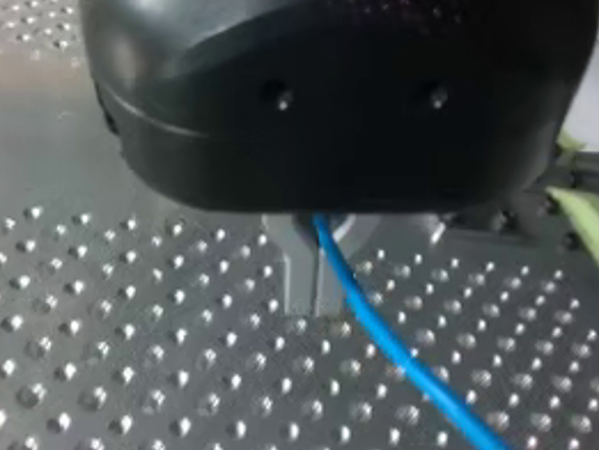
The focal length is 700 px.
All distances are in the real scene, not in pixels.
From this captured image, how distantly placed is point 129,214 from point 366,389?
12.7 cm

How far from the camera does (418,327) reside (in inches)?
12.14

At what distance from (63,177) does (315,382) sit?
5.76 inches

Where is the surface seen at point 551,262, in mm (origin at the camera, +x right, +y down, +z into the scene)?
(133, 20, 376)

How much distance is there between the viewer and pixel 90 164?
0.33 meters

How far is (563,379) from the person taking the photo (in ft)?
1.02

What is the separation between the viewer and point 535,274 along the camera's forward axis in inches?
14.30

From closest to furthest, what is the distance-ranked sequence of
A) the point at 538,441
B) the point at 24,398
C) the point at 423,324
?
the point at 24,398
the point at 538,441
the point at 423,324

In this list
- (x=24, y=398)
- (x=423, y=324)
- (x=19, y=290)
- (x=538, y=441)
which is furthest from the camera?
(x=423, y=324)

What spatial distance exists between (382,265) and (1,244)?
16.9cm

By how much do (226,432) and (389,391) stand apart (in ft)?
0.24

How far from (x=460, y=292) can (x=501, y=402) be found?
2.49 inches

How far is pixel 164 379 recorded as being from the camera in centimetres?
24.8

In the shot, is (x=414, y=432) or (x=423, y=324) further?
(x=423, y=324)

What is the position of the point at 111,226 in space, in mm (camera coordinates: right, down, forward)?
(-81, 0, 298)

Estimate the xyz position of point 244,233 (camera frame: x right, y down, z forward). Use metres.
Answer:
(-0.025, 0.004, 0.321)

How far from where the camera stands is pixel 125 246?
0.955 ft

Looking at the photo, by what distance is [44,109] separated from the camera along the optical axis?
345 mm

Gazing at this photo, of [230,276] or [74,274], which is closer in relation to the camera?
[74,274]

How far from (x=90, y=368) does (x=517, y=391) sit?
17.7 cm

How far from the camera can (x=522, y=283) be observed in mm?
355

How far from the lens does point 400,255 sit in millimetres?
343

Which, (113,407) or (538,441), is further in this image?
(538,441)
